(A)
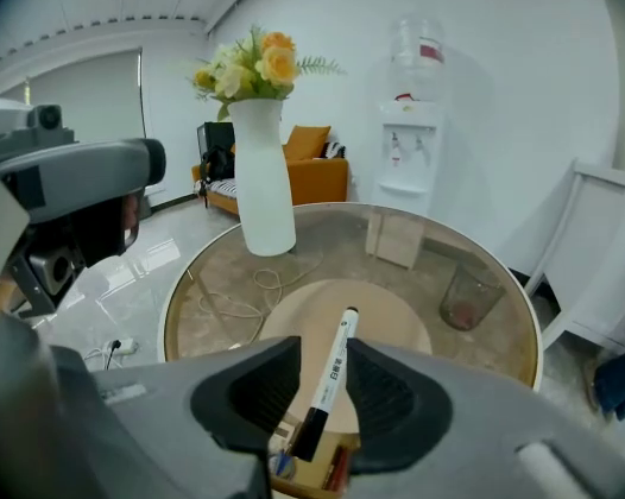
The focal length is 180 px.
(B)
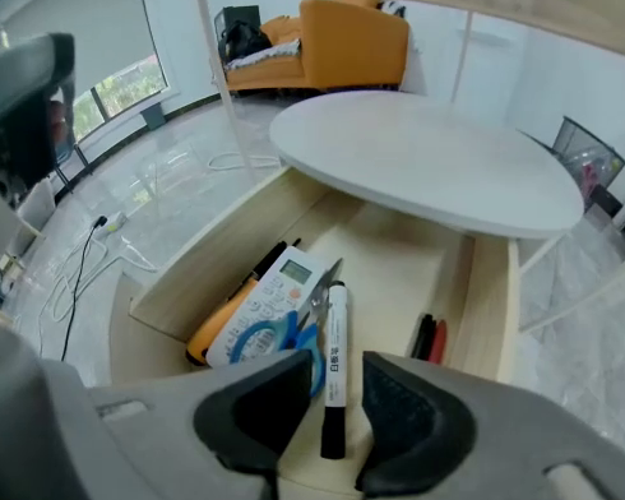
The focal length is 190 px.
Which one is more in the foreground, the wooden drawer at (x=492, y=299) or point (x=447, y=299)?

The wooden drawer at (x=492, y=299)

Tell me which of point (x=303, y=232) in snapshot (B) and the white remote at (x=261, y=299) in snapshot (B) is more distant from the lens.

Point (x=303, y=232) in snapshot (B)

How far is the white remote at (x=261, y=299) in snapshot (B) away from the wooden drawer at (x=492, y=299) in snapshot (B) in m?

Approx. 0.20 m

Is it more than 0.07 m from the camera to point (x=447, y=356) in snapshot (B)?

Yes

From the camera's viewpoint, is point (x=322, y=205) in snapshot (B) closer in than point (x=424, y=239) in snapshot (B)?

No

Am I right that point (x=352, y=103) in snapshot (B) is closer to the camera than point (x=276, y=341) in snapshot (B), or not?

No

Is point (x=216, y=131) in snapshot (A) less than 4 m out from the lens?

Yes

